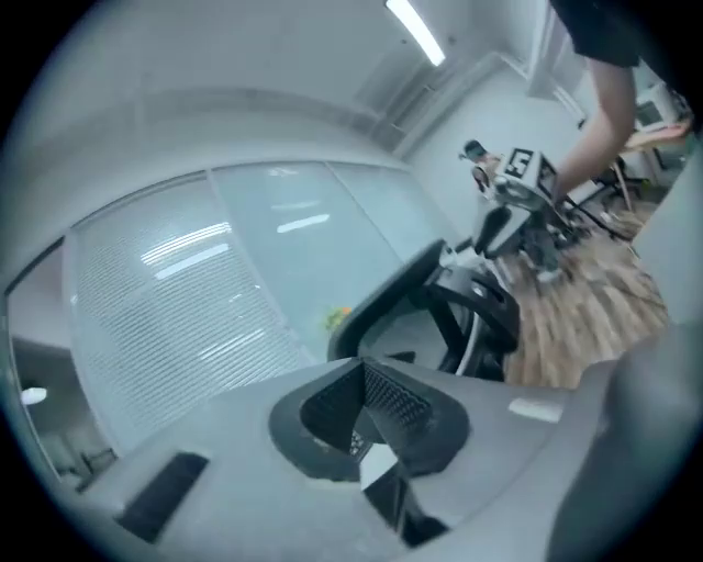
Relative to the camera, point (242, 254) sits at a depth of 30.9 inches.
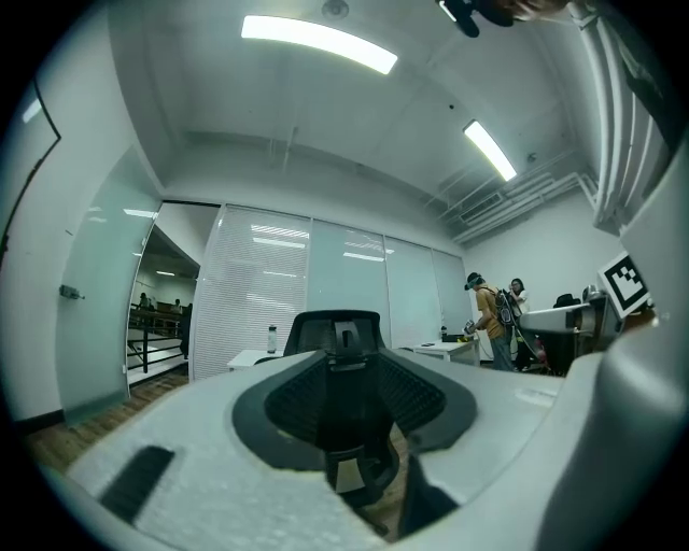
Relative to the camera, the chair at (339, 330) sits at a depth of 16.6 inches.
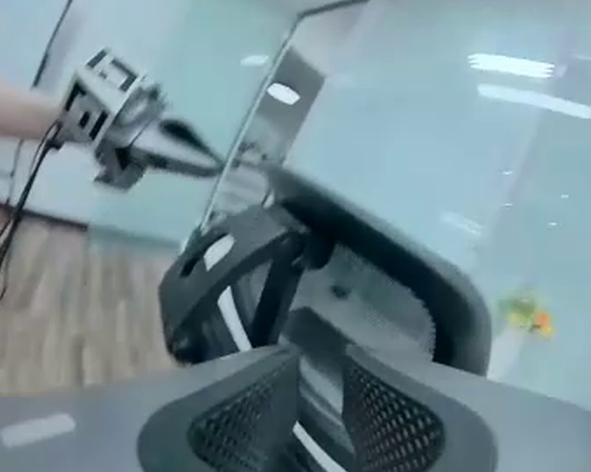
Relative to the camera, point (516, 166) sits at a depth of 25.1 inches.
